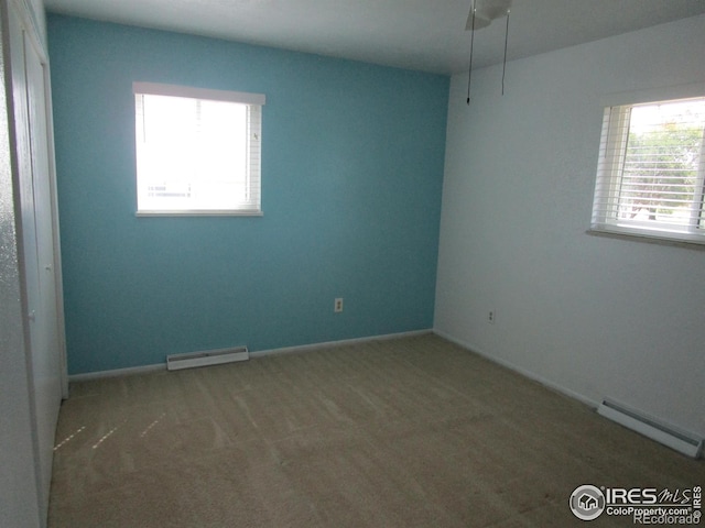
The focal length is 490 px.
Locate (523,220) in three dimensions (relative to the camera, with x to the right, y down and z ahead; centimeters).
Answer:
(131, -33, 378)

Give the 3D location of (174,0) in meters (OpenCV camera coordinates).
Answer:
(-0.99, -1.46, 2.73)

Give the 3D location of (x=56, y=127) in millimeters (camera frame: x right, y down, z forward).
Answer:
(-1865, -865, 3111)

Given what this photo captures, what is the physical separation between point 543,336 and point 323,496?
215 centimetres

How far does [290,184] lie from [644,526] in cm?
305

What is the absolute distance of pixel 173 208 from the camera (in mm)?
3555

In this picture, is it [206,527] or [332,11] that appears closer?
[206,527]

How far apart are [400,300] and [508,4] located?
2971 mm

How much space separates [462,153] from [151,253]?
269 cm

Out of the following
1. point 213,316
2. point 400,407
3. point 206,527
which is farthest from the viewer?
point 213,316

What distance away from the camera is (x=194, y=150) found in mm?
3531

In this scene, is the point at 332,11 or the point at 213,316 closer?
the point at 332,11

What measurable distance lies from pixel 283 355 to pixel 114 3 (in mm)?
2669

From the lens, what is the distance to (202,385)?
133 inches

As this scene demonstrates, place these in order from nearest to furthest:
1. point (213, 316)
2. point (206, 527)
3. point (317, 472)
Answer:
point (206, 527), point (317, 472), point (213, 316)

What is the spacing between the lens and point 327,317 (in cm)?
424

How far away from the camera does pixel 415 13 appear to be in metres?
2.79

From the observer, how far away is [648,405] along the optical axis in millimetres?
3008

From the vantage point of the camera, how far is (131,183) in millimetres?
3350

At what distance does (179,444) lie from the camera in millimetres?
2633

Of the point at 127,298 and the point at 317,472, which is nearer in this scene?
the point at 317,472

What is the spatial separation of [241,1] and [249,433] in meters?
2.39

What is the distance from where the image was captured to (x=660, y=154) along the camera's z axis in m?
2.93
